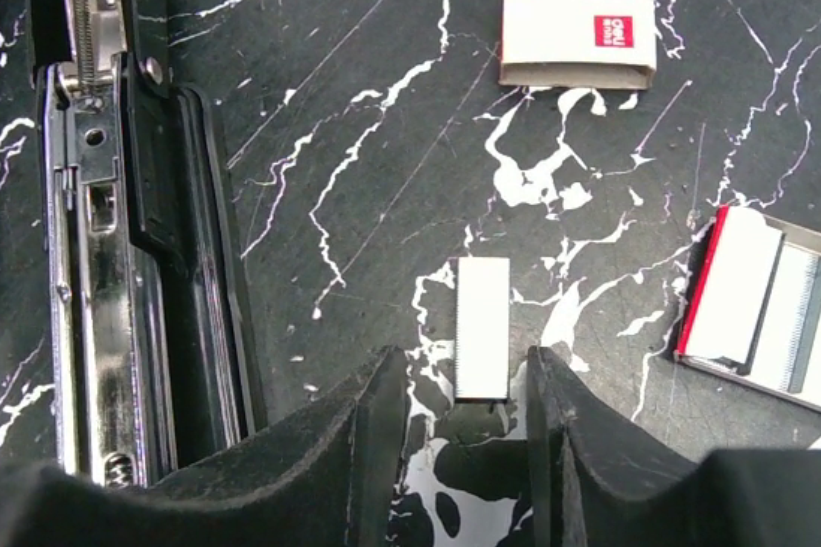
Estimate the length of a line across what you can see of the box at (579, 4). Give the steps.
Real span ≈ 3.8 cm
Endpoints: (504, 4), (652, 4)
Span in the image = 652 − 504 = 148 px
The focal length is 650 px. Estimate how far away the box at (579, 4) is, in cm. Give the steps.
Depth = focal length × real span ÷ span in the image = 650 × 3.8 ÷ 148 = 16.7 cm
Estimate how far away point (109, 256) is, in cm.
13.1
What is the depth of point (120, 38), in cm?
14.5
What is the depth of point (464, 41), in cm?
17.4
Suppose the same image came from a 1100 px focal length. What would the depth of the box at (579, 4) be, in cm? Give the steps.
Depth = focal length × real span ÷ span in the image = 1100 × 3.8 ÷ 148 = 28.2 cm
